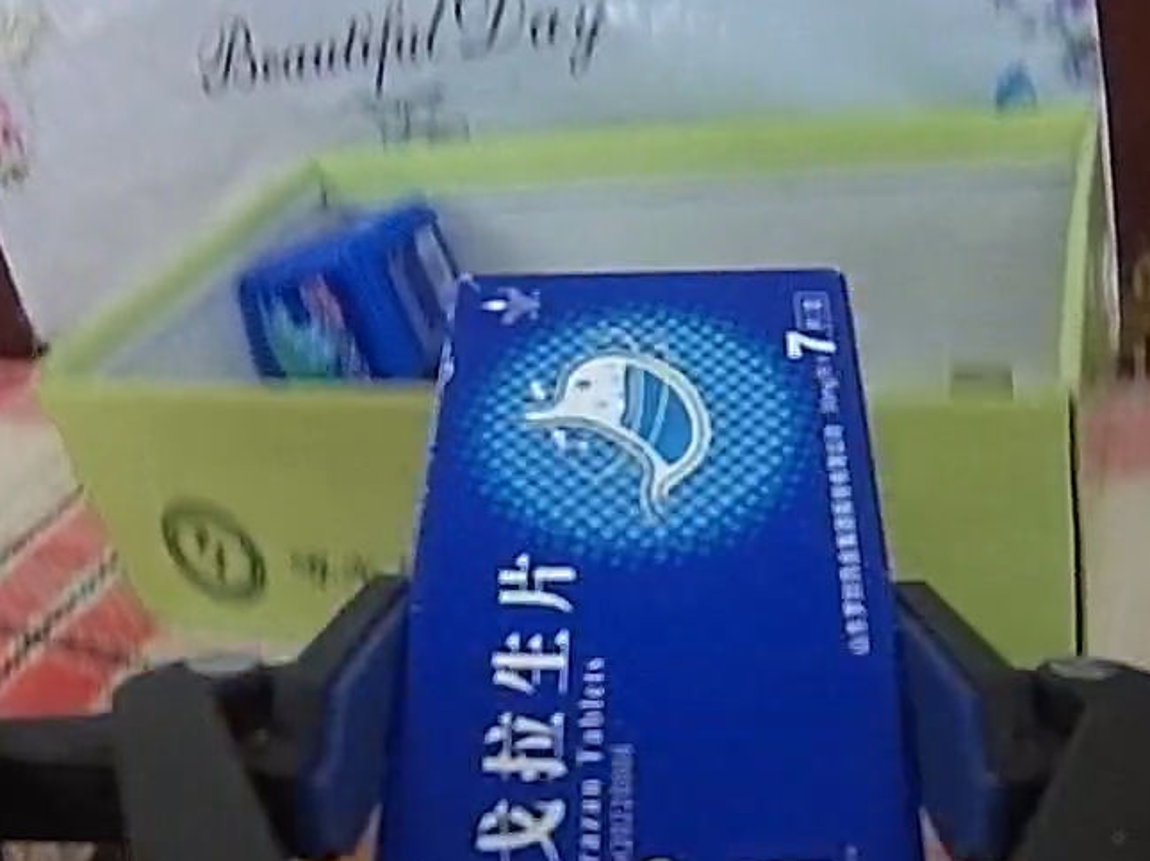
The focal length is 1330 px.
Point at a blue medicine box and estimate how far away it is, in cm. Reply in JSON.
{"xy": [644, 728], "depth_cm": 11.2}
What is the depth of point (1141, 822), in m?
0.072
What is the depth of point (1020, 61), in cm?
38.6
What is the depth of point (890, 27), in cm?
39.4
